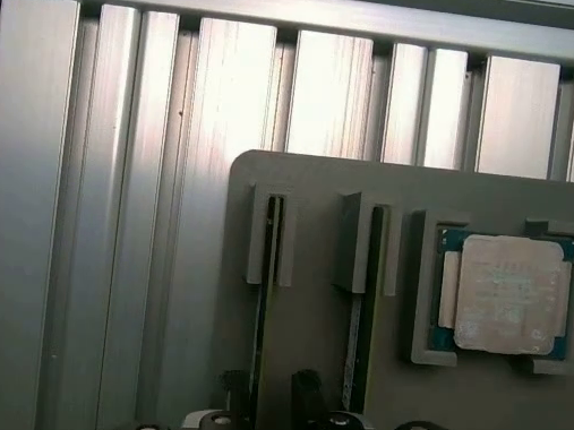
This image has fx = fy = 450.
If you stretched a string from the ribbed aluminium table near column 49, row 241 straight to the grey holder near column 320, row 191, how long would it be, in cm? Roughly is fine. Number only.
=> 11
If you stretched a string from the square processor near column 508, row 294 straight to the ram near column 266, row 286, how long would it be, in cm? Roughly is fine. Number only.
=> 9
What's the actual width across the square processor near column 508, row 294, in cm? Roughly is fine. Number only.
=> 4
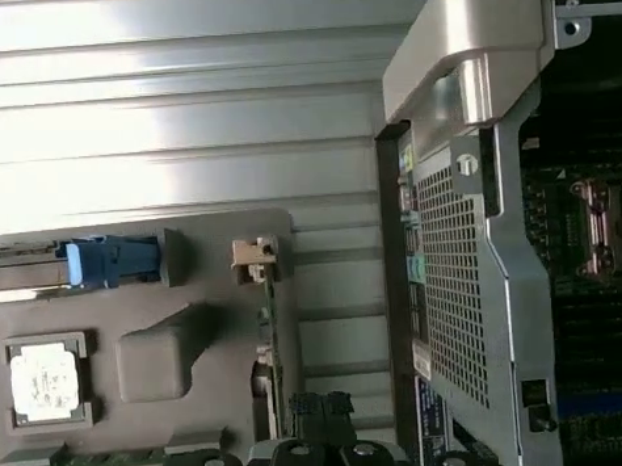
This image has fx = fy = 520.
If you stretched a string from the silver processor near column 49, row 381 straight to the ram stick near column 112, row 457, how long would it be, in cm? Roughly is fine. Number only.
=> 7
What's the actual width across the silver processor near column 49, row 381, in cm? Roughly is fine. Number only.
=> 4
